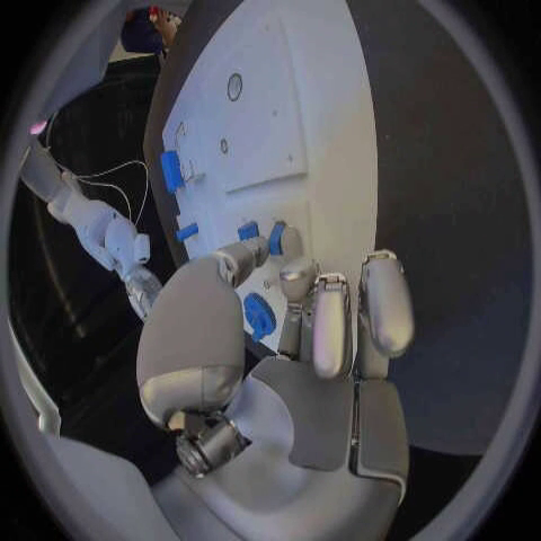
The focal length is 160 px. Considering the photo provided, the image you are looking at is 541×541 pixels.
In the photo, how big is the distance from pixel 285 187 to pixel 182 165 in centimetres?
19.9

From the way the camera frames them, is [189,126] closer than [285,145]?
No

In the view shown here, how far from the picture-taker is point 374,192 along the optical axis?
0.267ft

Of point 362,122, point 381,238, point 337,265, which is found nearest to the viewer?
point 362,122

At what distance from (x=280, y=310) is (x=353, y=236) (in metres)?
0.125

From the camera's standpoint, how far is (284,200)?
12.6 cm

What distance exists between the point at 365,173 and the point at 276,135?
70 millimetres

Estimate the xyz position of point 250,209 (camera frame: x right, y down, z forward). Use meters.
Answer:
(-0.021, -0.052, 0.152)

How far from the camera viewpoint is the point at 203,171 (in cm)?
18.4

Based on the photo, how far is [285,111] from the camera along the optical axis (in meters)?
0.088

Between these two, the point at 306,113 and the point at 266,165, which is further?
the point at 266,165

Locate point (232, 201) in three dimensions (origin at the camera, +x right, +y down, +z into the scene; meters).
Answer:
(-0.046, -0.068, 0.172)

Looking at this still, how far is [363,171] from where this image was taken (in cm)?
8.0

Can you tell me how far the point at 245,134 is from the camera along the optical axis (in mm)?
117

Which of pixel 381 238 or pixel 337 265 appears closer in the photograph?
pixel 381 238

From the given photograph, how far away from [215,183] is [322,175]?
0.142 m

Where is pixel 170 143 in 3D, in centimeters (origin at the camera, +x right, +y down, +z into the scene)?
(-21.0, -21.4, 23.3)

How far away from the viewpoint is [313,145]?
0.304 feet

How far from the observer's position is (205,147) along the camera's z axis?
15.6 cm

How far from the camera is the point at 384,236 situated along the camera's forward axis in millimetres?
88

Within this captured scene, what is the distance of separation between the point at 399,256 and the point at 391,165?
5.0cm

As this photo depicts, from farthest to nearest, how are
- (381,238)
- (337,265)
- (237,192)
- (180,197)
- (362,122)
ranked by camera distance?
(180,197)
(237,192)
(337,265)
(381,238)
(362,122)

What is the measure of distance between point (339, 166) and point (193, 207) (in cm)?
25.8
